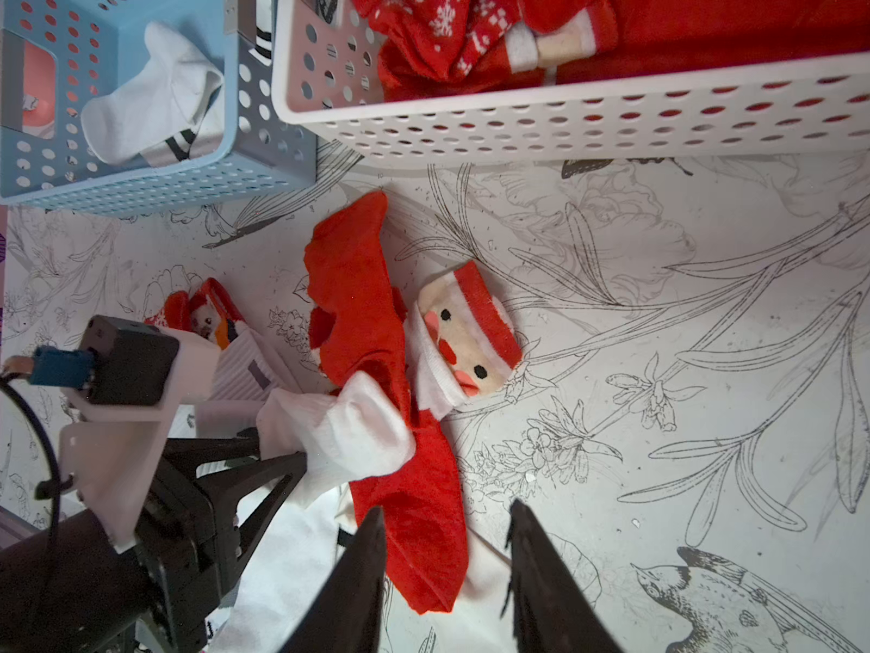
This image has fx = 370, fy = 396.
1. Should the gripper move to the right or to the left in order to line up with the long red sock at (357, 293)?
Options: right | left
left
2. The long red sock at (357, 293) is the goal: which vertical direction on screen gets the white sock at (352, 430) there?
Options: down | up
up
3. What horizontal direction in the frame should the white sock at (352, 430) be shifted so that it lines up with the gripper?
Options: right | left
right
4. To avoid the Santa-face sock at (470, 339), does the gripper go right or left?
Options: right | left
left
